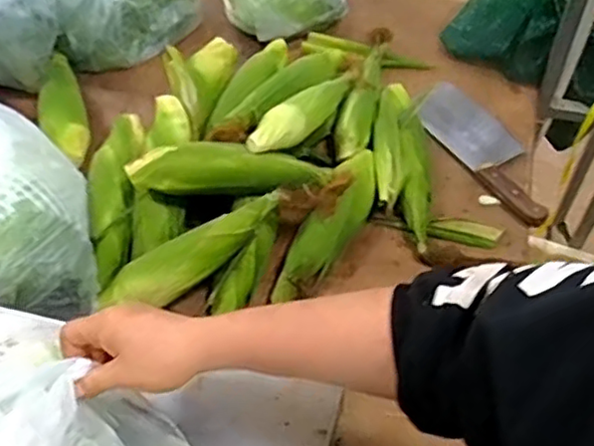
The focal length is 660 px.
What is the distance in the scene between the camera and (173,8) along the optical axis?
3.562 feet

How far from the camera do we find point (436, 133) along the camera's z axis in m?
0.983

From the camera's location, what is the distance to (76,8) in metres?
1.037

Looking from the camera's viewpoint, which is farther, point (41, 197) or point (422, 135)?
point (422, 135)

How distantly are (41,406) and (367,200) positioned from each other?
48.5 cm

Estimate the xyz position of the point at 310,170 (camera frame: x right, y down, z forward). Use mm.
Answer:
(19, -68, 868)

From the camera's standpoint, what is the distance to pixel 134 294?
82.3 cm

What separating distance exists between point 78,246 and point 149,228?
0.091m

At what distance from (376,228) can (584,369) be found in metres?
0.611

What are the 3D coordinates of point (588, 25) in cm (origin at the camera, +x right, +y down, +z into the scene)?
(44.9, -30.5, 98.4)

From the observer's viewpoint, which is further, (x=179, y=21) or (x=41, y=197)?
(x=179, y=21)

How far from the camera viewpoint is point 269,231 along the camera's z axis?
0.872 metres

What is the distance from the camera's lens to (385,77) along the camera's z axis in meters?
1.035

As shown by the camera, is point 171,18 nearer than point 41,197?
No

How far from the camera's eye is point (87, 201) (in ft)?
2.928

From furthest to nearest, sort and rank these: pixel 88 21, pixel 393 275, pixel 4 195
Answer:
pixel 88 21
pixel 393 275
pixel 4 195

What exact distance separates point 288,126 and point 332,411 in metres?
0.385

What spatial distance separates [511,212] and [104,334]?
57.3cm

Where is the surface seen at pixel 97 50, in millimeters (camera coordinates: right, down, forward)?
(-302, -264, 1070)

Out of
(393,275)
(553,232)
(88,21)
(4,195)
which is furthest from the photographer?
(553,232)

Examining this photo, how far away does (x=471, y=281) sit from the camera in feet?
1.429

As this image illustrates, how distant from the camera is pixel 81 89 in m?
1.053

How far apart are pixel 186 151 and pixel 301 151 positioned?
0.176m
